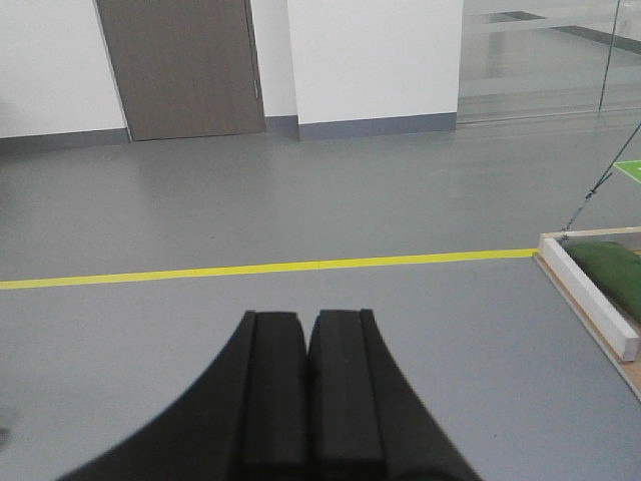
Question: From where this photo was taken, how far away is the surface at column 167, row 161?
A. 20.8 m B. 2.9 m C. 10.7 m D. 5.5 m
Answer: B

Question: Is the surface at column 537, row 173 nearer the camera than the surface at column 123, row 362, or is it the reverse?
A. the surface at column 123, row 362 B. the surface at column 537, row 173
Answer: A

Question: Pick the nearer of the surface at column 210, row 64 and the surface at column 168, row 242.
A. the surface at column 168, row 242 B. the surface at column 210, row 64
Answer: A

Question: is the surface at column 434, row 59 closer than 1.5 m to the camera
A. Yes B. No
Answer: B

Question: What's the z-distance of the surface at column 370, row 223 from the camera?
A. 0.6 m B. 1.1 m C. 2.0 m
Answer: C

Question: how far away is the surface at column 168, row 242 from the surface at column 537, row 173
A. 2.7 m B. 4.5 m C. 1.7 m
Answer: C

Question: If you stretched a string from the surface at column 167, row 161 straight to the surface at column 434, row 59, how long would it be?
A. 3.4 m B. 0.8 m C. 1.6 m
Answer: C

